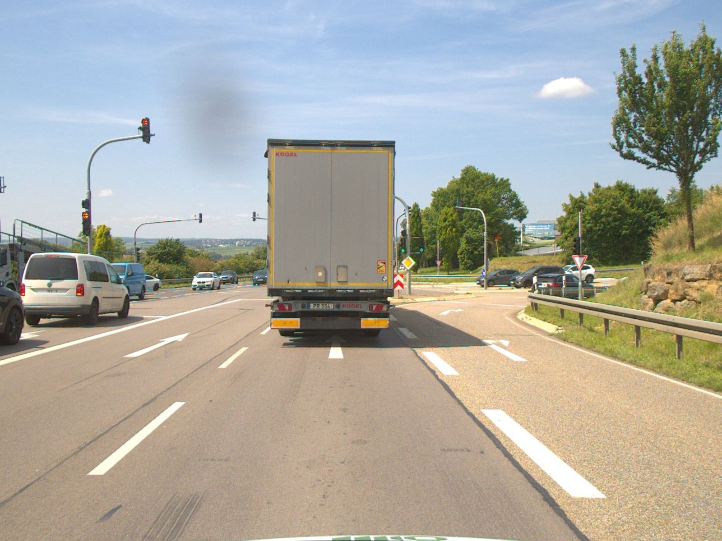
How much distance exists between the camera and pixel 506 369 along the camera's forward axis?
11624 mm

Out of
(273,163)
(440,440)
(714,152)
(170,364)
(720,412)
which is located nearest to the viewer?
(440,440)

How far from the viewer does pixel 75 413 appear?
7.78 m

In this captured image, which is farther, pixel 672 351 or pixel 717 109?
pixel 717 109

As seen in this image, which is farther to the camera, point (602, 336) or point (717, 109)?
point (717, 109)

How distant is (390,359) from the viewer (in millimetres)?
12760

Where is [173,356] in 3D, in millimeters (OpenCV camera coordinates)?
(-3367, 1470, 13007)

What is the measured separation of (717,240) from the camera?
20.0 m

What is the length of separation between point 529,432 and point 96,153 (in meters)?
23.7

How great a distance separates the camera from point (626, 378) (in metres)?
10.9

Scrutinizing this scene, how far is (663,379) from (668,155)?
1017 centimetres

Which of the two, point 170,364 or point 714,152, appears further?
point 714,152

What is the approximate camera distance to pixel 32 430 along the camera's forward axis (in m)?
6.90

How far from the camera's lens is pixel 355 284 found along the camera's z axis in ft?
46.5

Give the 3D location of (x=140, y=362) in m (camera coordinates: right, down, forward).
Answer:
(-3.66, 1.45, 12.01)

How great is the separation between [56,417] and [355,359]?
598 cm

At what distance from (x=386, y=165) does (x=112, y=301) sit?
1048 centimetres

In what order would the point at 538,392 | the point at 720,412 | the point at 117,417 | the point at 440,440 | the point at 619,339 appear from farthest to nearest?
the point at 619,339 > the point at 538,392 > the point at 720,412 > the point at 117,417 > the point at 440,440

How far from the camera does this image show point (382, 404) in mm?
8458

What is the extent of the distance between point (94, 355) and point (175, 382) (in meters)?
3.72

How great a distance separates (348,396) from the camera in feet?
29.4

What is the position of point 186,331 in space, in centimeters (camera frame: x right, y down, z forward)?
(-434, 145, 1800)

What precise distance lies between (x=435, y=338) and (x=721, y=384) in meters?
7.63
